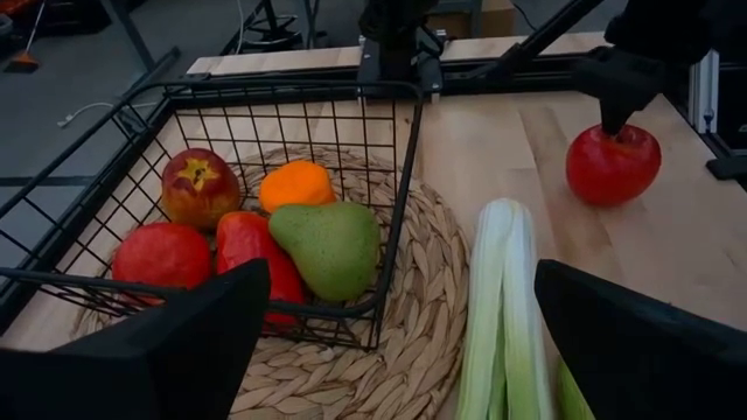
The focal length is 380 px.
The fingertips would draw even with the green pear at <333, 244> after a forward move of 0.163 meters.
For alignment with the green pear at <333, 244>, the direction of travel is left.
